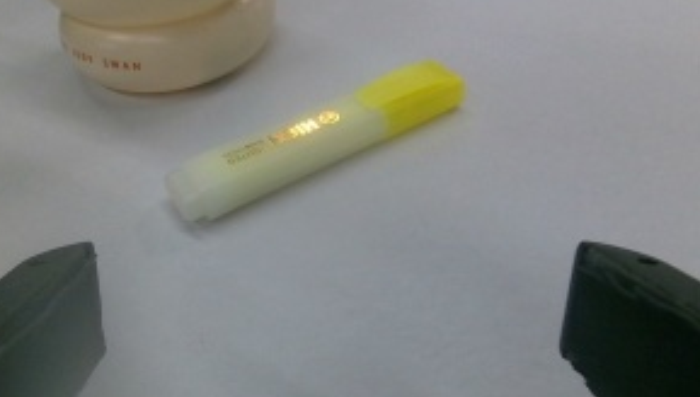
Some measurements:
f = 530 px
- depth of the spot at (x=512, y=30)
Give it in centimetres. A rough figure will do. Digits only.
= 27
- What's the range from the camera to the spot at (x=558, y=315)? Give it in centimetres. A rough figure will do. Digits only.
= 15
- Estimate the true distance between the spot at (x=519, y=352) and the spot at (x=311, y=311). Give it in centimetres. A rough figure will do. Digits only.
= 6
- The spot at (x=265, y=187) — depth? Give it in centimetres. A rough figure will do. Digits only.
= 18
